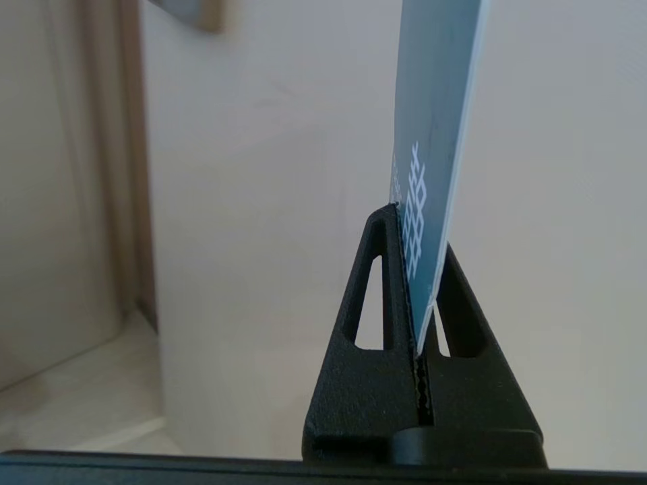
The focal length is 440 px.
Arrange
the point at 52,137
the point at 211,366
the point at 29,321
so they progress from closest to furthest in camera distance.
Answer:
the point at 211,366, the point at 52,137, the point at 29,321

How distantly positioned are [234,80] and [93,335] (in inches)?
35.32

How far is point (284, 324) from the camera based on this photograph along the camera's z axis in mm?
426

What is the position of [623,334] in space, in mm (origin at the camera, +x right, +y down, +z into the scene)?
(153, 47, 208)

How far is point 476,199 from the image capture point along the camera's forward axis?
235mm

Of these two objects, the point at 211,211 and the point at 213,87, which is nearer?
the point at 213,87

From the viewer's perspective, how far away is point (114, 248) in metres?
0.93

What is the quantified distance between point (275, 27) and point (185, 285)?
0.35 meters

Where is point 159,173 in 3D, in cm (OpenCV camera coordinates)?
(-17.7, -7.5, 48.0)

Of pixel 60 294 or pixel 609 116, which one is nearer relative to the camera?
pixel 609 116

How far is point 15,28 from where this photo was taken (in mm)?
607

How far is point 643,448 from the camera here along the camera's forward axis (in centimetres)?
22.4

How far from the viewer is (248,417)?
581 millimetres

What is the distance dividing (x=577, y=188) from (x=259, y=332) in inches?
13.89

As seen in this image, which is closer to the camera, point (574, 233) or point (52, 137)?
point (574, 233)

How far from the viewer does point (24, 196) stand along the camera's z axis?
0.74 metres

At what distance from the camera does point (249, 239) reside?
1.334 ft

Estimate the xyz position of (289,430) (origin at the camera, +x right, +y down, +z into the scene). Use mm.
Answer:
(-42, 229, 528)

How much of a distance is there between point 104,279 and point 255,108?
2.546 feet

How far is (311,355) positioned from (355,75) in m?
0.27

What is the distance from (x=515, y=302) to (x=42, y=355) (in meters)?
1.02

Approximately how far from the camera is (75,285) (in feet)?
3.00

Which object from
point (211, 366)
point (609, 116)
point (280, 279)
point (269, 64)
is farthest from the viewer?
point (211, 366)
